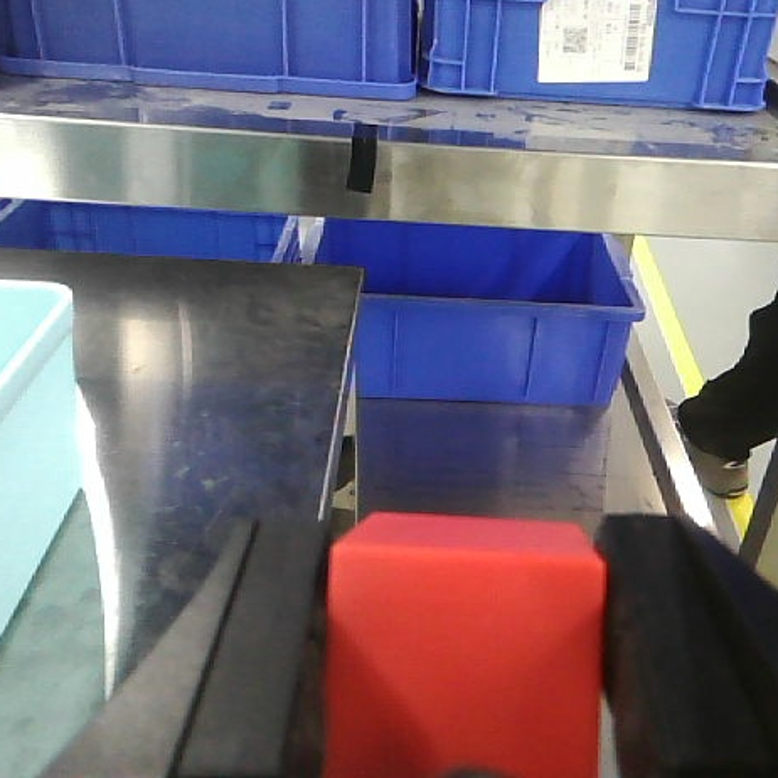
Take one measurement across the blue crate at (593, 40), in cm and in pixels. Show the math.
Physical size ≈ 30.4 cm
Endpoints: (421, 40), (770, 40)
Size in the image = 770 − 421 = 349 px
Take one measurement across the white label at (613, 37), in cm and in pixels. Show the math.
Physical size ≈ 9.9 cm
Endpoints: (539, 37), (654, 37)
Size in the image = 654 − 539 = 115 px
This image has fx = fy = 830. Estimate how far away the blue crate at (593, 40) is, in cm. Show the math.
Distance = focal length × physical size / size in the image = 830 × 30.4 / 349 = 72.3 cm
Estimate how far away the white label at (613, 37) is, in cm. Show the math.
Distance = focal length × physical size / size in the image = 830 × 9.9 / 115 = 71.5 cm
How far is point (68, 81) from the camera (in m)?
0.69
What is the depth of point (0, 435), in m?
0.31
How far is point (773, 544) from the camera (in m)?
0.77
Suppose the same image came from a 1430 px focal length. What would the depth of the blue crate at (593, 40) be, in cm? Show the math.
Distance = focal length × physical size / size in the image = 1430 × 30.4 / 349 = 124.6 cm
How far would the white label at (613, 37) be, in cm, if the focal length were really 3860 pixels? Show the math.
Distance = focal length × physical size / size in the image = 3860 × 9.9 / 115 = 332.3 cm
